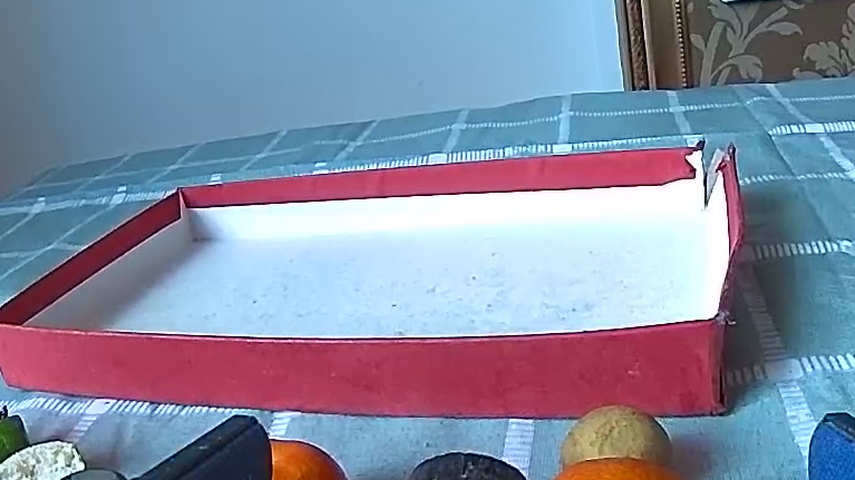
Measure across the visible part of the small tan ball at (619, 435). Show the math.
Actual size: about 2.8 cm
Edges: (565, 438), (667, 434)
Apparent size = sqrt((667 - 565)^2 + (438 - 434)^2) = 102 px
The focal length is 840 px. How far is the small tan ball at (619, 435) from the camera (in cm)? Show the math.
Distance = focal length * actual size / apparent size = 840 * 2.8 / 102 = 23.1 cm
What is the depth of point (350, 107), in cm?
96.4
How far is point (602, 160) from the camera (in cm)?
43.1
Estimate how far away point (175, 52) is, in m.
0.91
